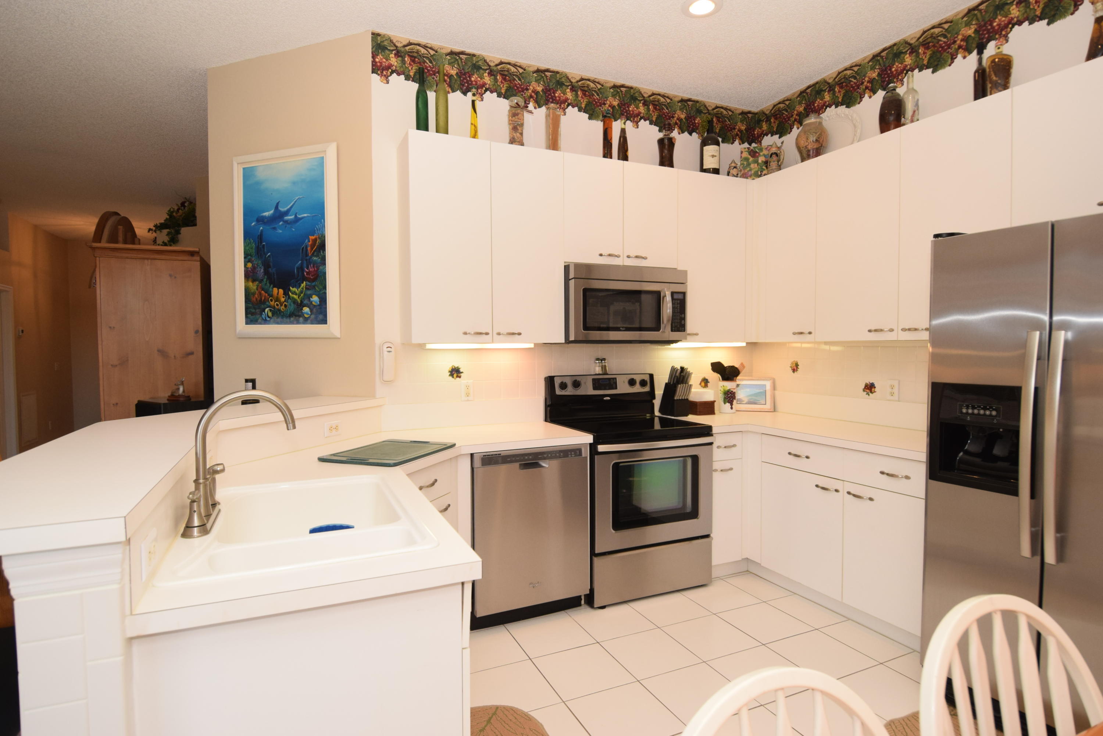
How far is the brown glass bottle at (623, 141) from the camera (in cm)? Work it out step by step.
Edge pixels: (623, 121), (623, 161)
Actual size ~ 24.1 cm
Apparent size = 161 - 121 = 40 px
Focal length ~ 550 px
Distance = focal length * actual size / apparent size = 550 * 24.1 / 40 = 331.4 cm
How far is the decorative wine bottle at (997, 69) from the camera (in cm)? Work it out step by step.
Edge pixels: (997, 43), (1001, 91)
Actual size ~ 20.8 cm
Apparent size = sqrt((1001 - 997)**2 + (91 - 43)**2) = 48 px
Distance = focal length * actual size / apparent size = 550 * 20.8 / 48 = 238.3 cm
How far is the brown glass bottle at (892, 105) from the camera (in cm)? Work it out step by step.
Edge pixels: (891, 84), (890, 130)
Actual size ~ 24.1 cm
Apparent size = sqrt((891 - 890)**2 + (130 - 84)**2) = 46 px
Distance = focal length * actual size / apparent size = 550 * 24.1 / 46 = 288.2 cm
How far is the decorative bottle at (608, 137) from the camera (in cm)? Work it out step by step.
Edge pixels: (607, 116), (607, 158)
Actual size ~ 24.8 cm
Apparent size = 158 - 116 = 42 px
Distance = focal length * actual size / apparent size = 550 * 24.8 / 42 = 324.8 cm
